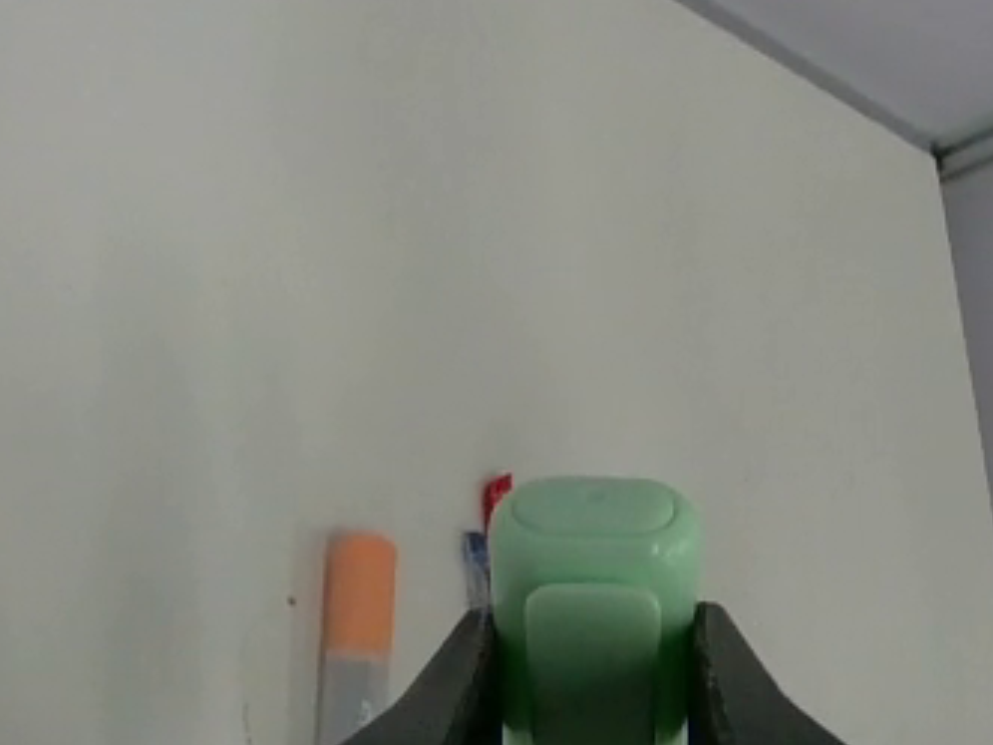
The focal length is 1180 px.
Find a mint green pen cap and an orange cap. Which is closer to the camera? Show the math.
Mint green pen cap: at (596, 555), depth ≈ 12.8 cm
Orange cap: at (357, 614), depth ≈ 41.0 cm
Comparison: 12.8 < 41.0
Answer: mint green pen cap
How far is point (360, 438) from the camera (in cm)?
44.6
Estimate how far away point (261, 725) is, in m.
0.39
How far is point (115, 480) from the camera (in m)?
0.37
